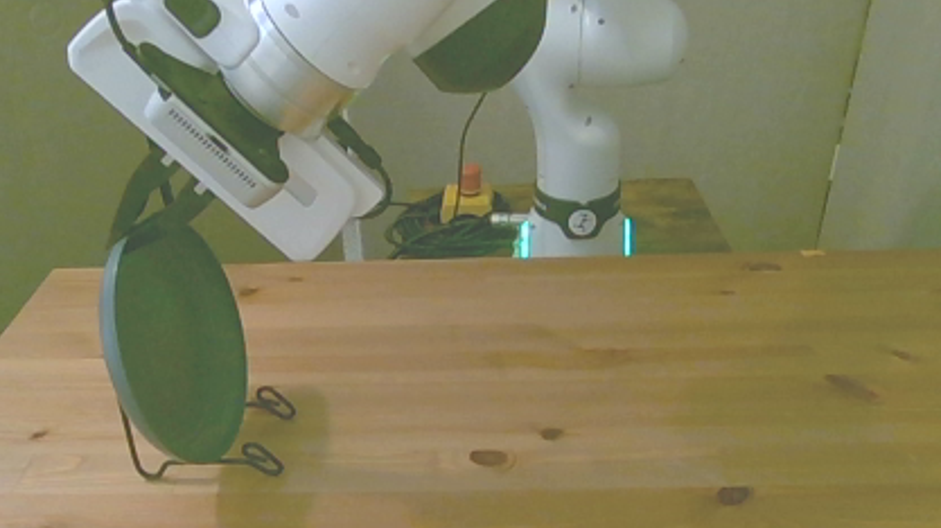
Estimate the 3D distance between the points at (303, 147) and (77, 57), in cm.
14.5
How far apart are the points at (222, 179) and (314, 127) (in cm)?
7.6
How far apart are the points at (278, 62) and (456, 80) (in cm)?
13.9
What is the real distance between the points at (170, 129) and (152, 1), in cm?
8.1
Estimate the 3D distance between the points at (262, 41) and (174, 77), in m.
0.08
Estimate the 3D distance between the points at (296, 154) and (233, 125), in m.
0.04
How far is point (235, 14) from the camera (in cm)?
49.6
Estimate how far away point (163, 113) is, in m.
0.55
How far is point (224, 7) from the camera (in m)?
0.50
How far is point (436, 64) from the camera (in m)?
0.59
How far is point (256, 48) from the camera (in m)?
0.50
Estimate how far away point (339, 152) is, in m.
0.57
